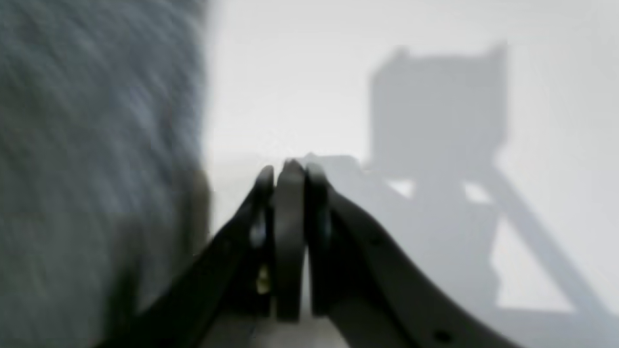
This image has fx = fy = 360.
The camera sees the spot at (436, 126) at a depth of 4.1 in.
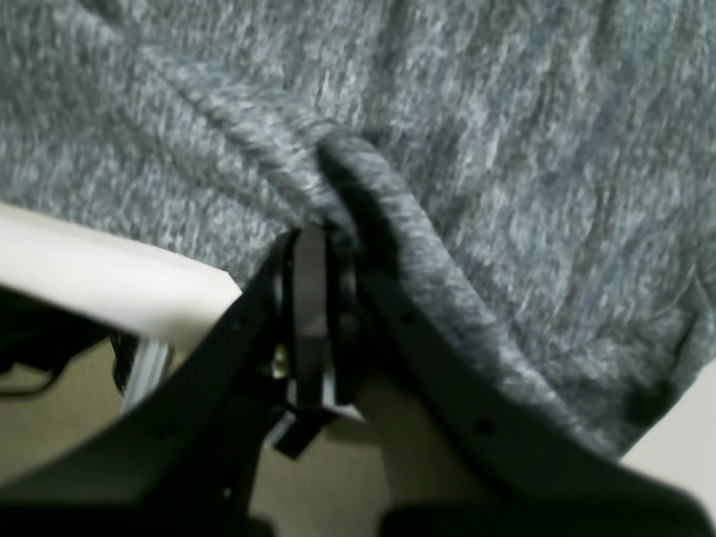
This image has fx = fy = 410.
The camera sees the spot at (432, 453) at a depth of 2.5 in.
